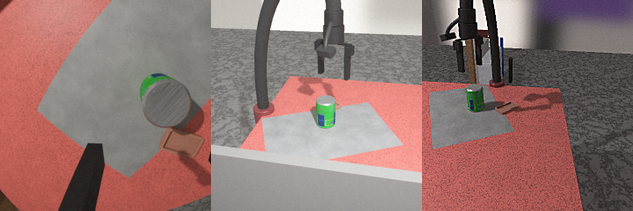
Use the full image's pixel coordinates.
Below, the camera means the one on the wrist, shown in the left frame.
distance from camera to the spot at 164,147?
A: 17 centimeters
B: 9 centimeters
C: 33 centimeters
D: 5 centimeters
C
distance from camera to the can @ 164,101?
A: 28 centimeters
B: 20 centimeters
B
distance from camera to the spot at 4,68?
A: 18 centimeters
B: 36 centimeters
B
